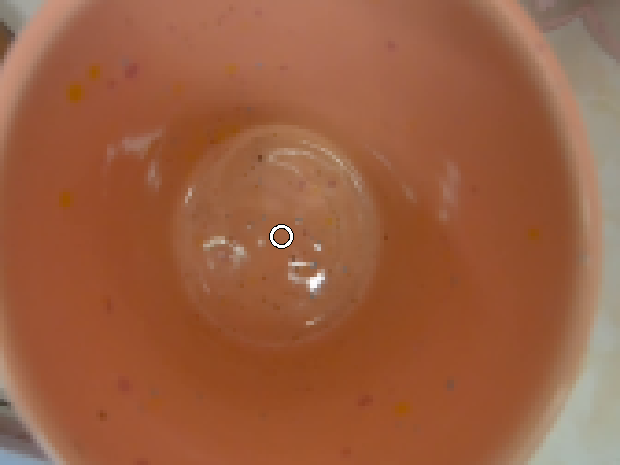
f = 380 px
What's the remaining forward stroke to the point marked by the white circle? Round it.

0.06 m.

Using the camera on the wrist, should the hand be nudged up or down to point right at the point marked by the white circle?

Up.

